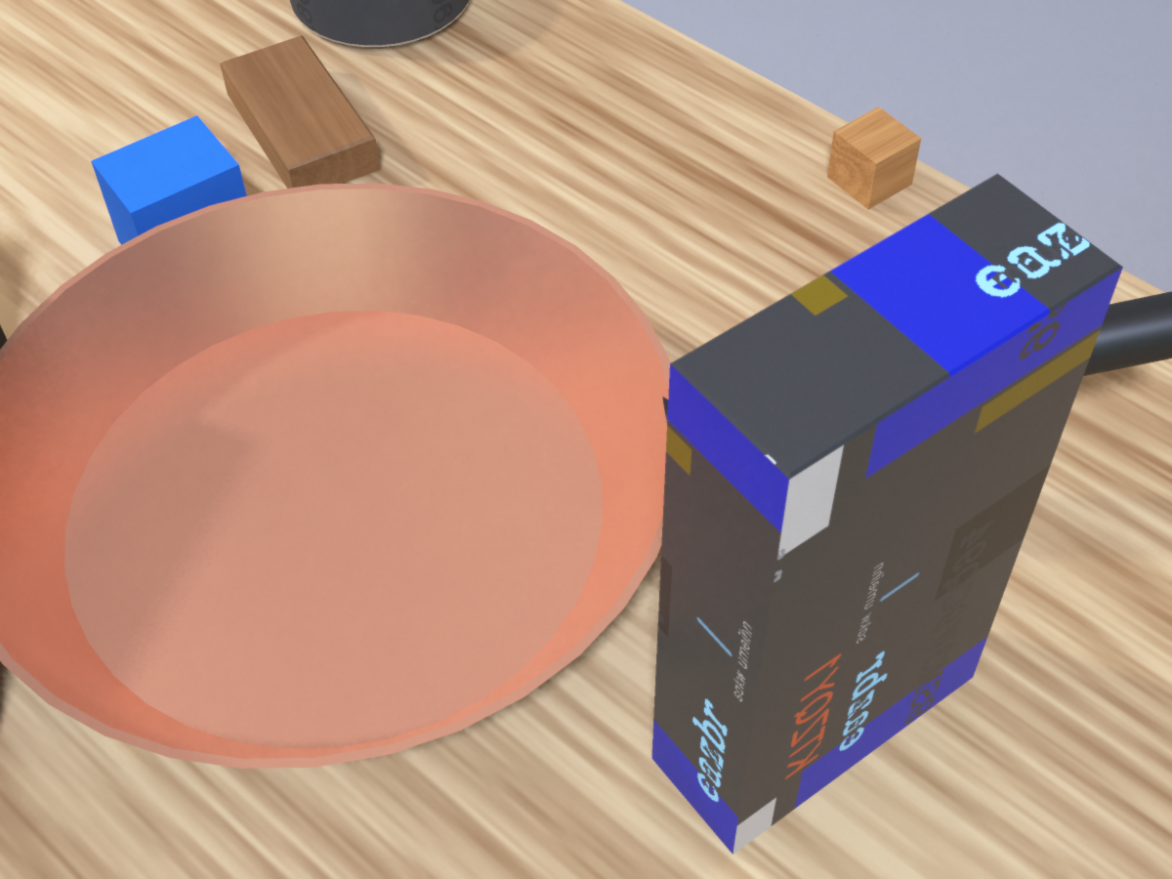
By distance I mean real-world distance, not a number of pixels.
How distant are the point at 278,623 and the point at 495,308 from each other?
0.484 ft

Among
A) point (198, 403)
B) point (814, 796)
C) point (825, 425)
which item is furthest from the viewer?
point (198, 403)

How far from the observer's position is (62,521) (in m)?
0.540

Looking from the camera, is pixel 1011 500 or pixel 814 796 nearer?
pixel 1011 500

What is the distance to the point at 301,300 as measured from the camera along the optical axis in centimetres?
59.8

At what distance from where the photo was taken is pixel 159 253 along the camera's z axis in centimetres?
57.3

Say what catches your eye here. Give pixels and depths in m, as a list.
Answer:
- box (858,496): 0.348 m
- block (300,115): 0.650 m

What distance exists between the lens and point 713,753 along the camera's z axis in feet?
1.438

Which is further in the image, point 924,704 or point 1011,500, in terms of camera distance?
point 924,704

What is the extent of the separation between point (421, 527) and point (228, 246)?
13.6cm

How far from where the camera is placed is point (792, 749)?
437mm

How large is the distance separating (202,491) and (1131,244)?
124.6 cm

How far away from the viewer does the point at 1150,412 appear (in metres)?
0.571

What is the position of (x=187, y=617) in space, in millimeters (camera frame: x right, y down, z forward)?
(-132, 59, 517)

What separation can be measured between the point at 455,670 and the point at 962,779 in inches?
6.39

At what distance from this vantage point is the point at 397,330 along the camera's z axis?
23.44 inches

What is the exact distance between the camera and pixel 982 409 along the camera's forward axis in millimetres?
360

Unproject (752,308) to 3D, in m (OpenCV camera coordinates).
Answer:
(0.064, -0.051, 0.606)
